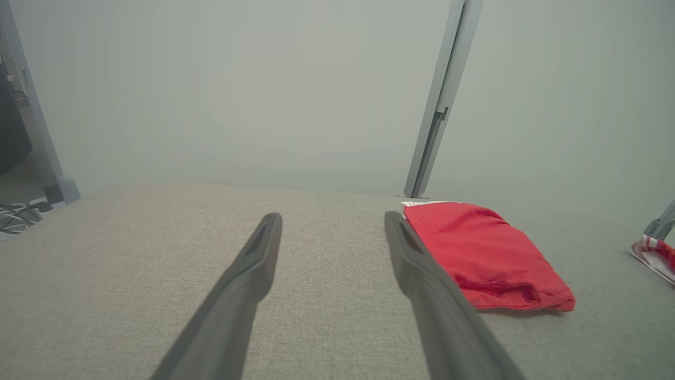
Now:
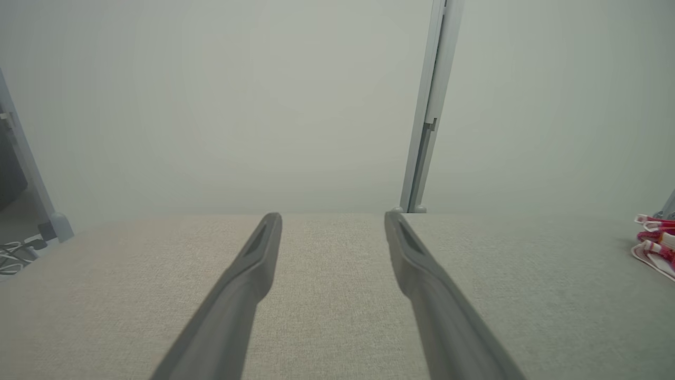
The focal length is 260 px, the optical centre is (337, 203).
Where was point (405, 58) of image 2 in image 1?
[421, 44]
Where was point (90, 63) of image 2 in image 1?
[106, 26]
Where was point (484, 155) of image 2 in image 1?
[491, 149]
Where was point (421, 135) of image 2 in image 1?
[431, 123]
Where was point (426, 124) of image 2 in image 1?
[437, 113]
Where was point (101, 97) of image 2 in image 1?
[115, 62]
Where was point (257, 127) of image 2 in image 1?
[269, 103]
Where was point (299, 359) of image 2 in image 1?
[308, 316]
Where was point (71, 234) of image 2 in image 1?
[78, 197]
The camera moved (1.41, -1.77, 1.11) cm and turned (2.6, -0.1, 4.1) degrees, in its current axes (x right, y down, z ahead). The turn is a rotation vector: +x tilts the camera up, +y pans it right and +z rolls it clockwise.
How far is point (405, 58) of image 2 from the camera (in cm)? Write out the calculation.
In image 1: (421, 44)
Lens distortion: small
Corrected for the turn = (421, 44) rotated by (-2.6, 0.1, -4.1) degrees = (408, 54)
Shift in y = 54 - 58 = -4 px, too small to triangulate
Estimated depth ~ 63.3 cm
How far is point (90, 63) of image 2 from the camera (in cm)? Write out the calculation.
In image 1: (106, 26)
Lens distortion: too large to triangulate
Estimated depth ~ 54.0 cm
